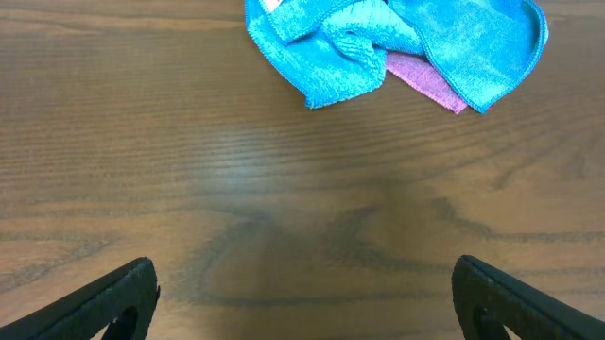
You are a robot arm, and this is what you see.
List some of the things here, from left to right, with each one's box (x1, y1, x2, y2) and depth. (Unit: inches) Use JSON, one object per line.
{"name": "blue cloth", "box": [246, 0, 423, 109], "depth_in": 10.1}
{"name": "purple cloth", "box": [387, 51, 467, 114], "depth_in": 10.6}
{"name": "blue cloth", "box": [389, 0, 548, 113], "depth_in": 10.6}

